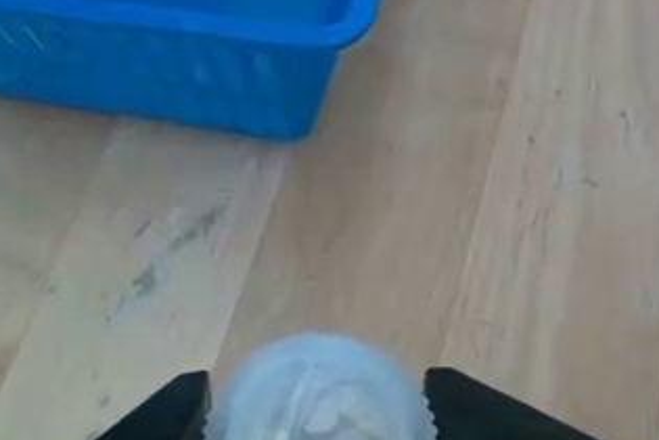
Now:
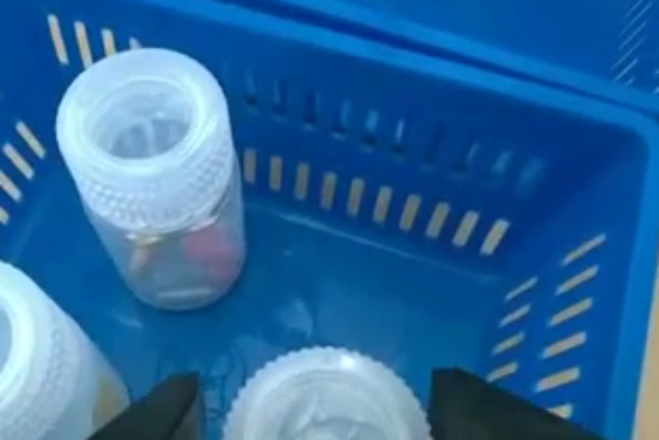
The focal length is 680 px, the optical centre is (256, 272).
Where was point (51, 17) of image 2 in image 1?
out of view
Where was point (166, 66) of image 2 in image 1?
out of view
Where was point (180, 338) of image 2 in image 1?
out of view
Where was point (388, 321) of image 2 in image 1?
out of view
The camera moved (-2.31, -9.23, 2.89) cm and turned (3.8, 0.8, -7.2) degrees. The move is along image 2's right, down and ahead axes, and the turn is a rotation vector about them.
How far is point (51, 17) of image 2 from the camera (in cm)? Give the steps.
Same point in image 1: out of view, so can't triangulate
Depth by eye ≈ 15.9 cm
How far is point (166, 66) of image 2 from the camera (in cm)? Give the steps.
Same point in image 1: out of view, so can't triangulate
Depth by eye ≈ 12.4 cm
